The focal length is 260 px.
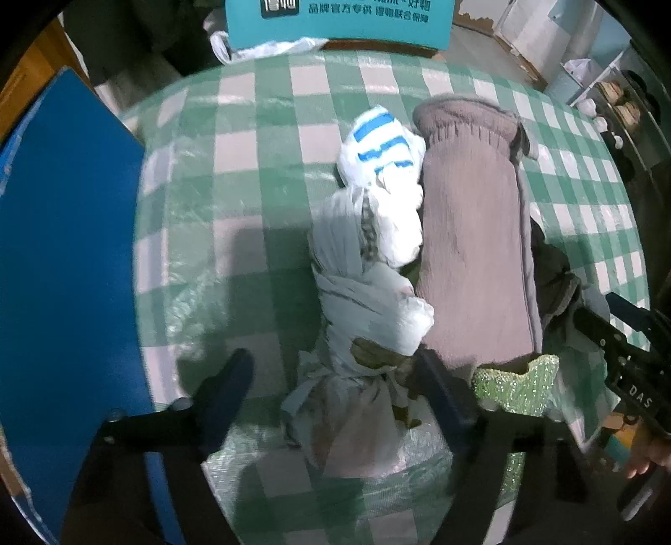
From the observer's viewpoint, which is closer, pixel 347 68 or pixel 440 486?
pixel 440 486

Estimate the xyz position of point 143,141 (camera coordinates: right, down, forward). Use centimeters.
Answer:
(-16.1, -12.0, 14.7)

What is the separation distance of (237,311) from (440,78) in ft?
0.866

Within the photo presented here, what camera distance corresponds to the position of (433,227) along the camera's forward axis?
0.124 metres

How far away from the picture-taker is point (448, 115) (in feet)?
0.389

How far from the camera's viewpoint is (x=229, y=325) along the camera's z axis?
5.23 inches

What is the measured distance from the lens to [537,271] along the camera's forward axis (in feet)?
0.457

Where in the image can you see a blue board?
(63, 273)

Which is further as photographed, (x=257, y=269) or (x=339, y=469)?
(x=257, y=269)

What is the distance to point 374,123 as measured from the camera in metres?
0.115

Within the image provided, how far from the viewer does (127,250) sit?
0.126 m

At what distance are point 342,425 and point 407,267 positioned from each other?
0.089m

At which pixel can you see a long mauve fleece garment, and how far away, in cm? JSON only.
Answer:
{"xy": [474, 251], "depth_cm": 11.3}

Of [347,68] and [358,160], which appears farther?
[347,68]

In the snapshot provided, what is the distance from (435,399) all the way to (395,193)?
0.098 metres

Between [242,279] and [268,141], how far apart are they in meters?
0.098

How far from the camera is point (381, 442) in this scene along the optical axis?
9.7 cm

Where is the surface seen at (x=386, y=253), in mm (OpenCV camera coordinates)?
(27, -15, 131)

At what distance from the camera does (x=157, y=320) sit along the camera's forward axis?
12.5 cm
